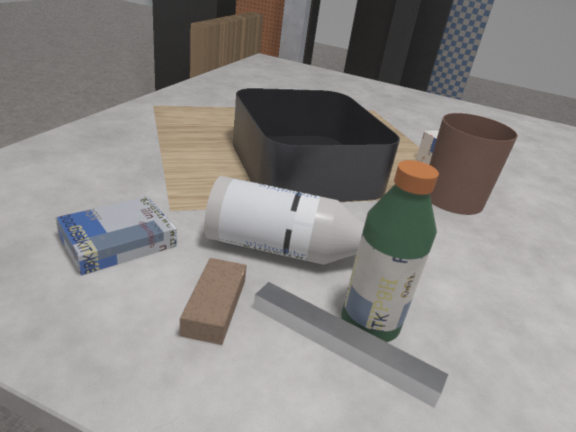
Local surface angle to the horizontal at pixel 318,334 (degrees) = 89
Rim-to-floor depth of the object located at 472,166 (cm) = 11
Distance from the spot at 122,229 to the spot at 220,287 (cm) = 13
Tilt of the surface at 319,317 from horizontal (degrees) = 0
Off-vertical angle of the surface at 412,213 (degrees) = 26
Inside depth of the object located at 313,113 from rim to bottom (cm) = 8
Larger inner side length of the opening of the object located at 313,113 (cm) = 21
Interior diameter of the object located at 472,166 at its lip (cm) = 9
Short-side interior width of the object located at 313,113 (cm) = 18
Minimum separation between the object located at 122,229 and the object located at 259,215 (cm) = 3
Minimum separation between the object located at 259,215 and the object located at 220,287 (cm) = 3
